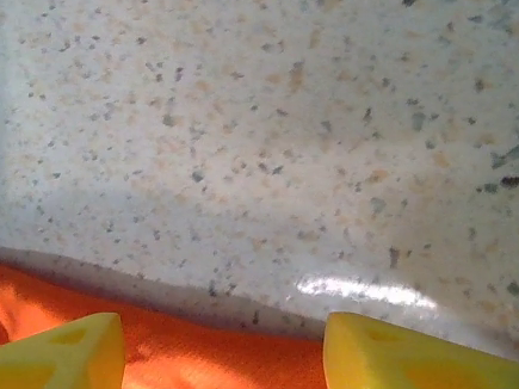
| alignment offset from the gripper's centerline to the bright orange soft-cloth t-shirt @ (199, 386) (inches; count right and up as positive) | [-0.3, -1.9] |
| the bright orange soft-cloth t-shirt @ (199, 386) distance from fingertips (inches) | 2.2 |
